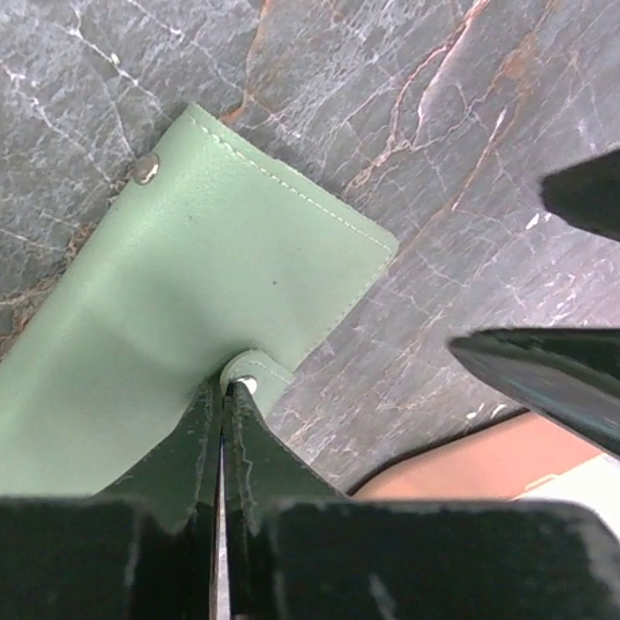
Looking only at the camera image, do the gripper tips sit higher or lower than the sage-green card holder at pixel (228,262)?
lower
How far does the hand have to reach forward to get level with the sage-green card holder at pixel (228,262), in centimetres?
1.3 cm
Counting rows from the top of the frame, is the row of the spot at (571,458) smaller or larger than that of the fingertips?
larger
